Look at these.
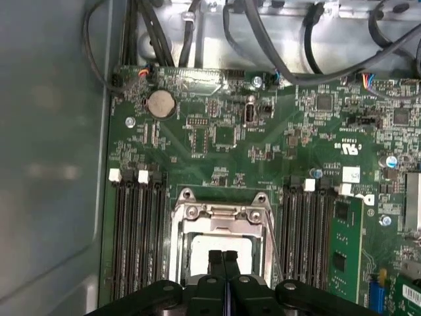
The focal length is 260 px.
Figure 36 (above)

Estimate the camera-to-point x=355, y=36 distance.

roughly 21.1 centimeters

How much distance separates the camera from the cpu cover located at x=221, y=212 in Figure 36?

roughly 19.0 centimeters

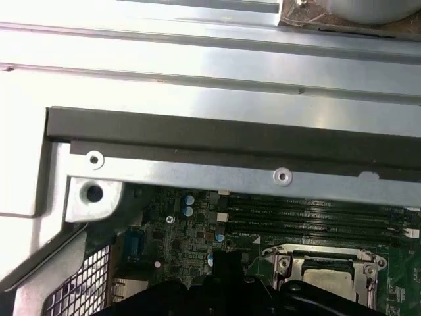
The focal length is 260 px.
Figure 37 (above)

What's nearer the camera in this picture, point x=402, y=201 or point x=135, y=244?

point x=402, y=201

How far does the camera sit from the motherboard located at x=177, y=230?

roughly 21.4 centimeters

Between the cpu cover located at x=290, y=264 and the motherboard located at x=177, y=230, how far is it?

roughly 9.5 centimeters

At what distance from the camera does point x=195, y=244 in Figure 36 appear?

roughly 18.7 centimeters

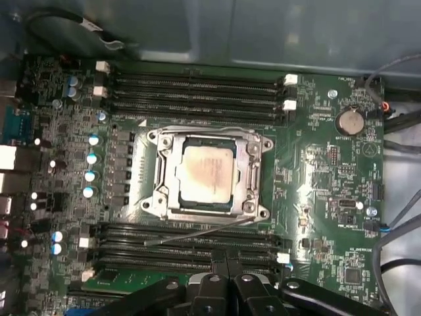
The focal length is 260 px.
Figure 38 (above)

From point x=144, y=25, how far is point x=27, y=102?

roughly 11.3 centimeters

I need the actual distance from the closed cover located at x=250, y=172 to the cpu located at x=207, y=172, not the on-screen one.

roughly 3.4 centimeters

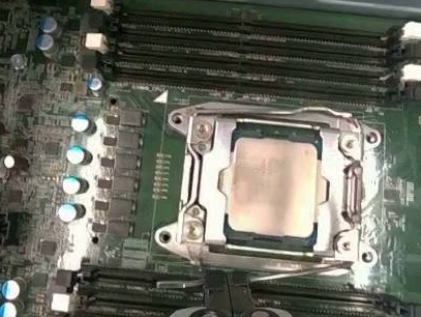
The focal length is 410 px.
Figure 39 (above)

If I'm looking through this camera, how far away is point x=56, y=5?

roughly 20.1 centimeters

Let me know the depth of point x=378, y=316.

roughly 18.6 centimeters

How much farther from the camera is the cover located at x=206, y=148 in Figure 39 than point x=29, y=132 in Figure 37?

12.5 centimeters

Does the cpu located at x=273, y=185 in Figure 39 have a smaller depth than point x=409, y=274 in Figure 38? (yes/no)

yes

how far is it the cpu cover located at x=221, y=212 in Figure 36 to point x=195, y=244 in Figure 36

roughly 2.9 centimeters

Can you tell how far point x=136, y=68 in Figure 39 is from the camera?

roughly 19.7 centimeters

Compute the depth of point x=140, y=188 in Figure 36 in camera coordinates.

roughly 19.2 centimeters

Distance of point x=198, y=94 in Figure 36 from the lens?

roughly 19.8 centimeters

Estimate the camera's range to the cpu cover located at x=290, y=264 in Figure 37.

roughly 20.8 centimeters

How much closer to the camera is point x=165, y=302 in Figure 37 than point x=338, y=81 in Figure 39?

10.6 centimeters

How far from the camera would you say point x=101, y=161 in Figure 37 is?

roughly 6.9 centimeters

